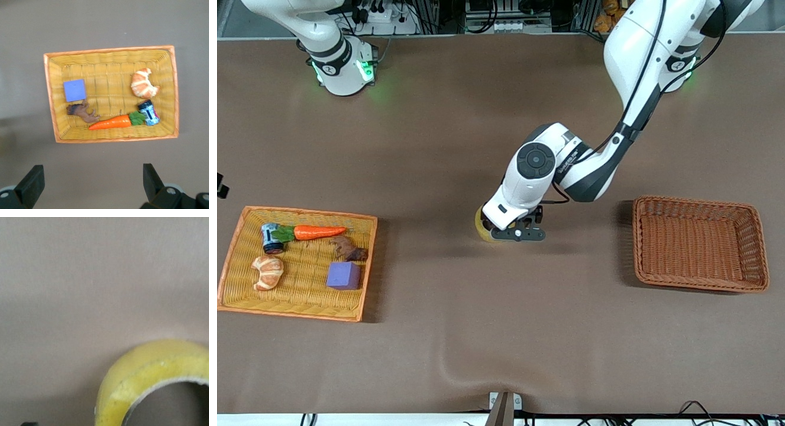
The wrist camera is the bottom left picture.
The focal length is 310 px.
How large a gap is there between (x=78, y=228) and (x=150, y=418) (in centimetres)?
14.5

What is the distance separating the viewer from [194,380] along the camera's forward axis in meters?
0.170

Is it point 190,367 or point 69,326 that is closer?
point 190,367

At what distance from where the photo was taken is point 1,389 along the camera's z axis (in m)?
0.228

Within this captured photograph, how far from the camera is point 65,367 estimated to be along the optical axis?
0.740 feet

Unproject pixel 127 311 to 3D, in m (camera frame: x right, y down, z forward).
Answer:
(0.017, -0.007, 0.220)

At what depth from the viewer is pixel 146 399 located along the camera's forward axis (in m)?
0.227

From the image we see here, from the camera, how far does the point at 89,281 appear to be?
218mm

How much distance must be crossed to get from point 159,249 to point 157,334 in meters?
0.060

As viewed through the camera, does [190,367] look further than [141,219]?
No

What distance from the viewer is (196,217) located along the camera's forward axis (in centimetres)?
21.1

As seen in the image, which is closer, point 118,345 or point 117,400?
point 117,400

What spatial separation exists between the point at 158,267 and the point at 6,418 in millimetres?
151

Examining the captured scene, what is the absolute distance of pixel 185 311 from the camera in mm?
219

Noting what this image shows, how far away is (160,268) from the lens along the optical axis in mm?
216

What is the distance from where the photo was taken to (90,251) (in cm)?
21.5

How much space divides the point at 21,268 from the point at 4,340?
0.050 meters

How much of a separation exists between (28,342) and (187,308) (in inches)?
4.50

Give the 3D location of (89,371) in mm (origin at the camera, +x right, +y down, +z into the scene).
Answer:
(-10, 36, 226)

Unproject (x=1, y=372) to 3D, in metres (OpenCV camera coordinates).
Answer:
(-0.070, 0.036, 0.226)

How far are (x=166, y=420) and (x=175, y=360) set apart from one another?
0.078 meters
